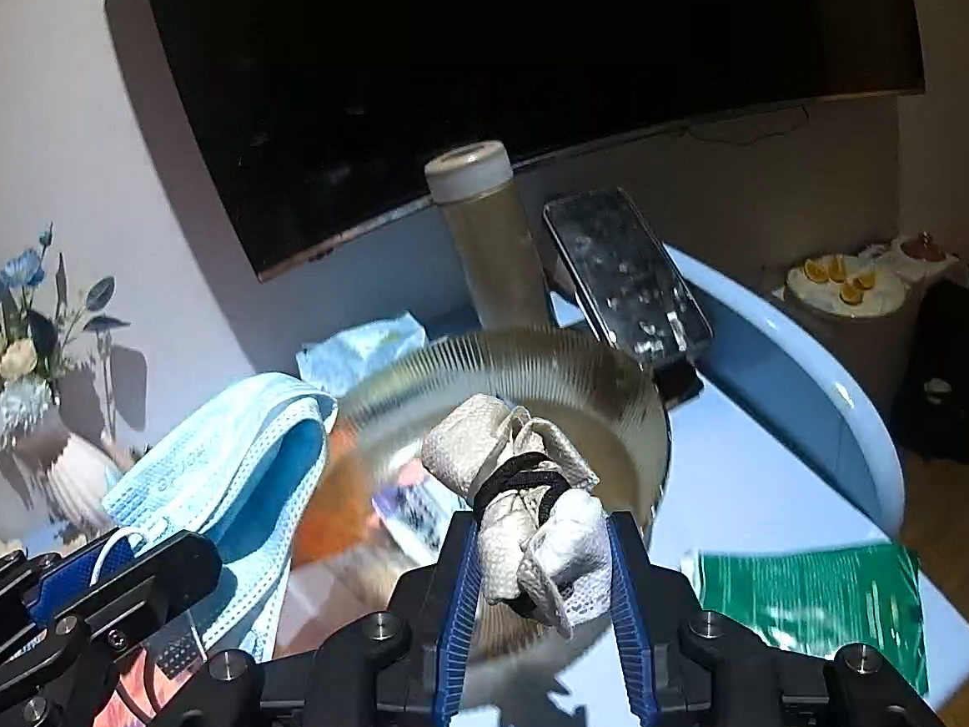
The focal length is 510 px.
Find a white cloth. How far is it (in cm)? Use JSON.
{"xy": [555, 562], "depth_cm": 10.2}
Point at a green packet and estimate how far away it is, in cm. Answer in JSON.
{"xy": [815, 600], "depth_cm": 22.6}
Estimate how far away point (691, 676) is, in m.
0.070
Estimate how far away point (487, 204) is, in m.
0.384
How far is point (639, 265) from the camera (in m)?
0.379
